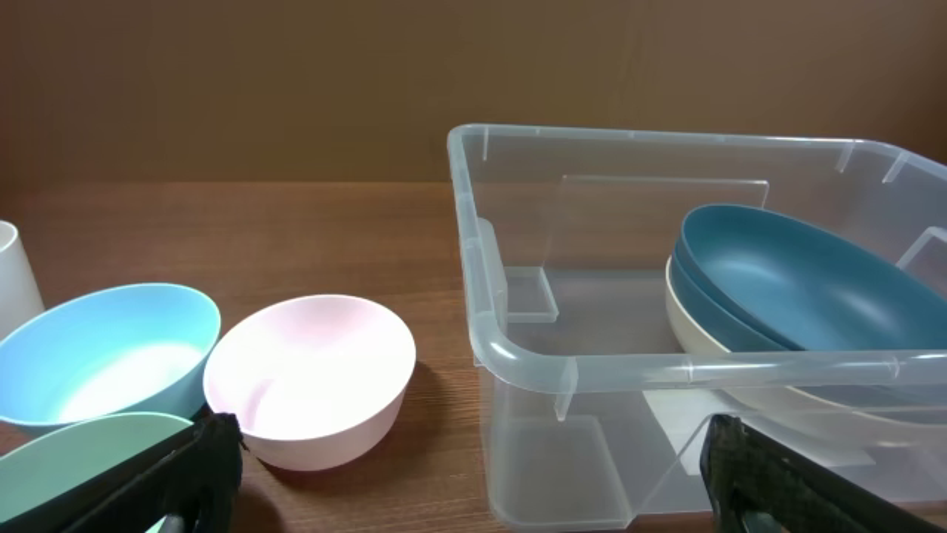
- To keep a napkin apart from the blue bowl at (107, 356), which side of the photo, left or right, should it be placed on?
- right
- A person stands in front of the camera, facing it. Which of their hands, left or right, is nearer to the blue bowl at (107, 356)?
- right
